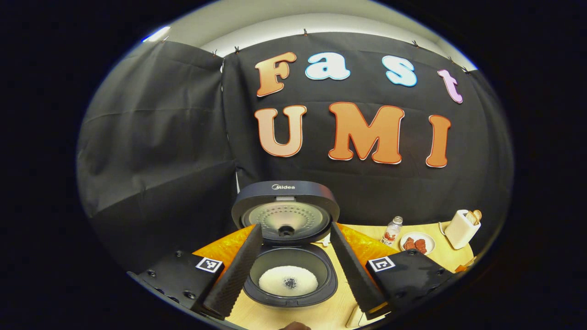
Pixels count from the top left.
Prompt: Which one is more distant from the lens: point 326,166 or point 309,232?
Response: point 326,166

Prompt: Which sits in front relative to the camera, point 269,66 or point 284,264?
Response: point 284,264

Prompt: How far back from the lens is point 285,222?
Response: 334 millimetres

Prompt: Point 216,143 further away than point 323,145? Write 1 for yes and 0 for no.
Response: 1

Prompt: In three-dimensional space, how far apart are point 269,66 and point 216,143?
Response: 650 millimetres

